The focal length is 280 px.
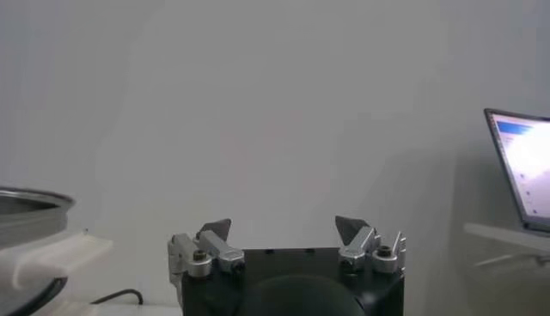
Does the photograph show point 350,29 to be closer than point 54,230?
No

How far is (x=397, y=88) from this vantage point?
2.015 feet

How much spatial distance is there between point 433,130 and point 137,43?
0.64 metres

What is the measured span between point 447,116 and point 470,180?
0.506ft

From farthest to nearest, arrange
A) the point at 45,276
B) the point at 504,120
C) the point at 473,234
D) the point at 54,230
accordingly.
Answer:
1. the point at 504,120
2. the point at 473,234
3. the point at 54,230
4. the point at 45,276

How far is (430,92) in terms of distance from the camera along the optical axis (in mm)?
626

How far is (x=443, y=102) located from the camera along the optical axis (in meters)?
0.63

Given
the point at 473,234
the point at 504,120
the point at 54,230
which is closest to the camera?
the point at 54,230

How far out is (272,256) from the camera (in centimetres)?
16.6

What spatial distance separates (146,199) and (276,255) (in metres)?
0.45

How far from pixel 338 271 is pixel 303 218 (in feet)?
1.42

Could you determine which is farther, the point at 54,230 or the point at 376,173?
the point at 376,173

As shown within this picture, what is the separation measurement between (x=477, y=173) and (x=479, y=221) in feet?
0.36

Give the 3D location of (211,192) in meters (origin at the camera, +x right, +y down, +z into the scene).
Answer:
(-0.128, 0.058, 0.555)

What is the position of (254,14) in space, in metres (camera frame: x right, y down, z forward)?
(-0.044, -0.296, 0.560)

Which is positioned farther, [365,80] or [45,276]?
[365,80]

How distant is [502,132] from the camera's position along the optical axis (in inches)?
22.02

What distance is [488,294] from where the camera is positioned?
2.054ft

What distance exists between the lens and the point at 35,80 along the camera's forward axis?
52.1 centimetres

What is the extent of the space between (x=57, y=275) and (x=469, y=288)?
749 millimetres

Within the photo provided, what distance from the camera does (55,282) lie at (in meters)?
0.24

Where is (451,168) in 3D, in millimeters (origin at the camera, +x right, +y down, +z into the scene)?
(389, 12, 627)

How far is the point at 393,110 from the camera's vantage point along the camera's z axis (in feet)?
2.01
